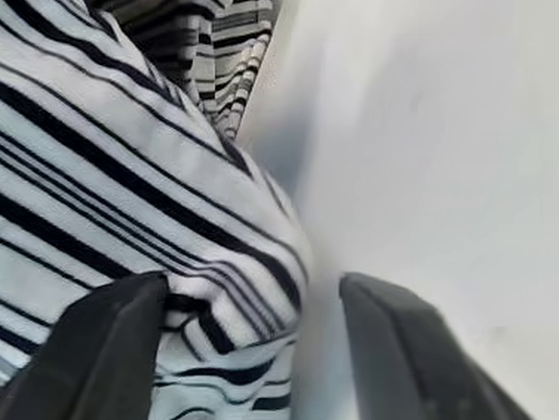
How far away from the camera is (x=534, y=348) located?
0.290ft

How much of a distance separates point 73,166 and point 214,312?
0.04 meters

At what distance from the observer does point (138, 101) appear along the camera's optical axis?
10.3 cm

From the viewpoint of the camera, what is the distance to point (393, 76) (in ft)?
0.51

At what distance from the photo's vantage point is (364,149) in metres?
0.15

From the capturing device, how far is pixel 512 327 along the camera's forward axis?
93mm

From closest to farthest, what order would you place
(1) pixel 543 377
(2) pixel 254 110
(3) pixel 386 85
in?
1. (1) pixel 543 377
2. (3) pixel 386 85
3. (2) pixel 254 110

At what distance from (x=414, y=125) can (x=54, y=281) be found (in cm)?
10.8

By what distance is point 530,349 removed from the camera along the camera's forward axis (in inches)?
3.51

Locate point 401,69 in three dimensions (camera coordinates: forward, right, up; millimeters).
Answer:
(154, 39, 45)

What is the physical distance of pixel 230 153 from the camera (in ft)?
0.36

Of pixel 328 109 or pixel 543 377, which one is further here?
pixel 328 109

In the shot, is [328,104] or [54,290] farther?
[328,104]

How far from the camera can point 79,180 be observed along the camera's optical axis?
98 mm

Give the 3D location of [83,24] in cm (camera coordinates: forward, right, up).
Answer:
(10.4, -4.6, 4.3)

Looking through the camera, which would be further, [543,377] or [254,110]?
[254,110]

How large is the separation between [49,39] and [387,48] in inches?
4.37

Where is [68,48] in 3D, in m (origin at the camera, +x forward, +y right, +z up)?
(0.101, -0.048, 0.037)

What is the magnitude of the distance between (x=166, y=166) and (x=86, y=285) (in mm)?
34

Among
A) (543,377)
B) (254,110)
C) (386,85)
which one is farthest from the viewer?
(254,110)

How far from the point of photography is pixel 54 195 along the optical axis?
9.7 centimetres

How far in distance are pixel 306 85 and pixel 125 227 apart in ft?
0.40
